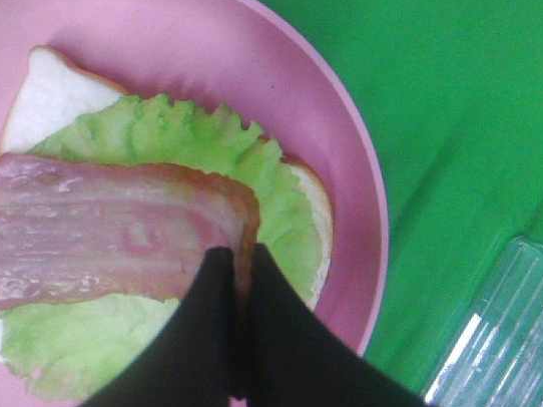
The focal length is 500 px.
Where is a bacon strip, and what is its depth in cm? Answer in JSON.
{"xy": [45, 230], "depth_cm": 14.6}
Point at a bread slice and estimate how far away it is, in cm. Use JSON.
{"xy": [57, 92], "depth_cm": 16.4}
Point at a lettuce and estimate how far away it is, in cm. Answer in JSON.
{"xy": [68, 348], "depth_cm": 17.6}
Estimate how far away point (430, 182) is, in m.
0.236
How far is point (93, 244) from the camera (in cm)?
14.5
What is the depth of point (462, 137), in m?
0.237
